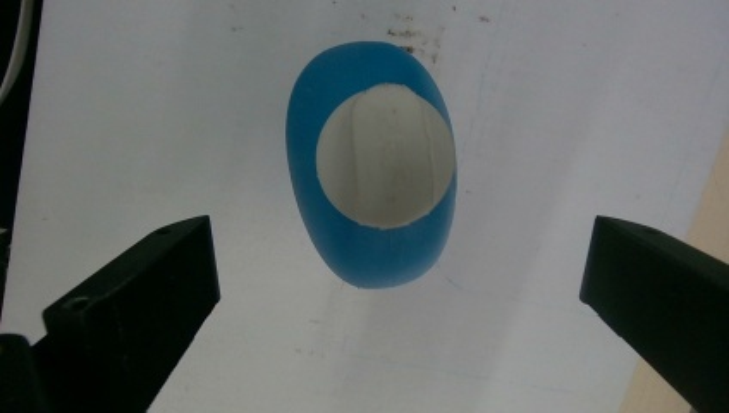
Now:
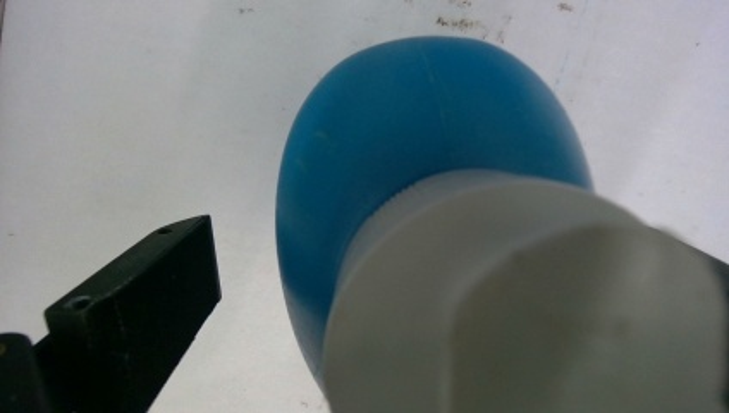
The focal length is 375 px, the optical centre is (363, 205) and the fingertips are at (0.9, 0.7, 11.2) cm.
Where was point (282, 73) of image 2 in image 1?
[269, 76]
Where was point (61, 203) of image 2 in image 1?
[86, 190]
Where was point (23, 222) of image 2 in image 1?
[53, 207]
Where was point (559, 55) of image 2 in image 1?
[483, 56]
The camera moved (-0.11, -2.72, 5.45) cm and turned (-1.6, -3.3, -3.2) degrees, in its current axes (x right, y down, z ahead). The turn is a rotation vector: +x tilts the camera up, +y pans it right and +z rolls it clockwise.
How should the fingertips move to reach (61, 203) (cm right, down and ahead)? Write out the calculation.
Match in image 1: (86, 190)
Lens distortion: small
With the camera's turn undone = (86, 190) rotated by (1.6, 3.3, 3.2) degrees = (119, 166)
Disparity in x = 119 - 61 = 58 px
Pixels from centre = 119 - 363 = -244 px
Depth = (focal length * move right - pixels from centre * move ahead) / disparity = (375 * (-0.11) - (-244) * 5.45) / 58 = (-41.25 - (-1329.8)) / 58 = 1288.55 / 58 = 22.2 cm
Right of the camera ~ -18.1 cm
Down from the camera ~ -0.1 cm
Offset = (right, down, depth) - fingertips = (-18.1, -0.1, 22.2) - (0.9, 0.7, 11.2) = (-19.0, -0.8, 11.0) cm
Is that point where the fingertips would close? no
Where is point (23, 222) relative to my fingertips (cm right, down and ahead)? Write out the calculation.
Match in image 1: (53, 207)
Lens distortion: small
With the camera's turn undone = (53, 207) rotated by (1.6, 3.3, 3.2) degrees = (88, 181)
Disparity in x = 88 - 23 = 65 px
Pixels from centre = 88 - 363 = -275 px
Depth = (focal length * move right - pixels from centre * move ahead) / disparity = (375 * (-0.11) - (-275) * 5.45) / 65 = (-41.25 - (-1498.75)) / 65 = 1457.5 / 65 = 22.4 cm
Right of the camera ~ -20.6 cm
Down from the camera ~ 1.0 cm
Offset = (right, down, depth) - fingertips = (-20.6, 1.0, 22.4) - (0.9, 0.7, 11.2) = (-21.5, 0.3, 11.2) cm
Is that point where the fingertips would close? no
